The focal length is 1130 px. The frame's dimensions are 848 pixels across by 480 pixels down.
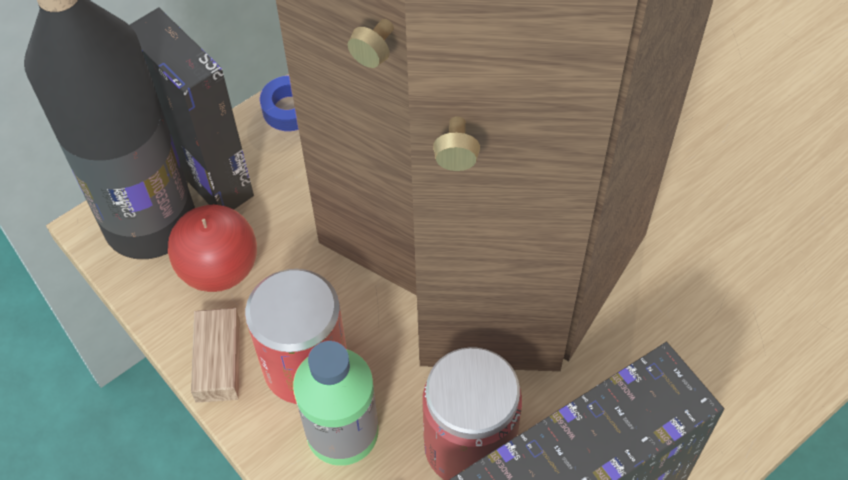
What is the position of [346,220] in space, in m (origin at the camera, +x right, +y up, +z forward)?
(-0.067, 0.017, 0.972)

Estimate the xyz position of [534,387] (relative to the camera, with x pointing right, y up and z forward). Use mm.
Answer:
(95, -126, 964)

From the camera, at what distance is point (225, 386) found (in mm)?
942

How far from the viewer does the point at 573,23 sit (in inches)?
23.76

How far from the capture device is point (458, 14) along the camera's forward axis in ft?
1.974

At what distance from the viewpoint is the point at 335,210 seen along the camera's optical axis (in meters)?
0.969

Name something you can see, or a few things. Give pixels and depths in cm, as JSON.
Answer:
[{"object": "can", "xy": [291, 324], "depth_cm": 87.5}, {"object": "block", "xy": [215, 355], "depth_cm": 95.7}]

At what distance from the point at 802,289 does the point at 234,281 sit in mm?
506

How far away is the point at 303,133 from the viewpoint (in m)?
0.896

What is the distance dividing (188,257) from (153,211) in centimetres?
5.5

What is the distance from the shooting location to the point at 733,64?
1.151m

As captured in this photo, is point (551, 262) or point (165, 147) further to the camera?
point (165, 147)

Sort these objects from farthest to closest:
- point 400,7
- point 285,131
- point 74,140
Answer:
point 285,131
point 74,140
point 400,7

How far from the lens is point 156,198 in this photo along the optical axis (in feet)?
3.187

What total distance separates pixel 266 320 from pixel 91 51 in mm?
240

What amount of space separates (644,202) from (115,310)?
0.475 meters

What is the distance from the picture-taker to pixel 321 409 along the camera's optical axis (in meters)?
0.845

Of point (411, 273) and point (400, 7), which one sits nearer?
point (400, 7)
